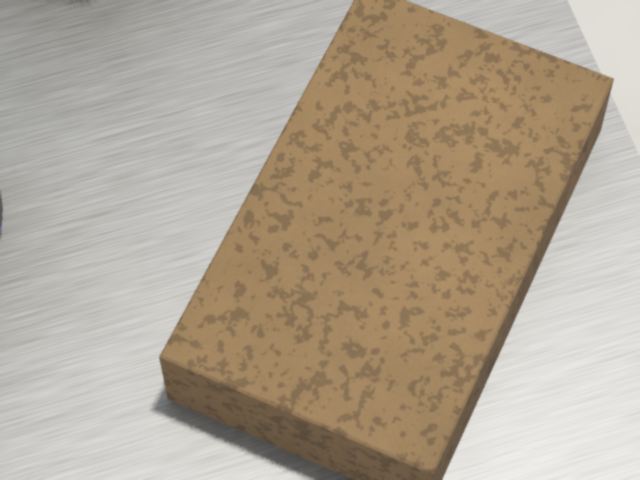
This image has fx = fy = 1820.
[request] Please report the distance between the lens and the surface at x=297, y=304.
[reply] 593 millimeters
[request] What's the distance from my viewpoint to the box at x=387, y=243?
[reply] 603 millimeters
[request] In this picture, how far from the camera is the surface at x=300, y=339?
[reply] 587 millimeters
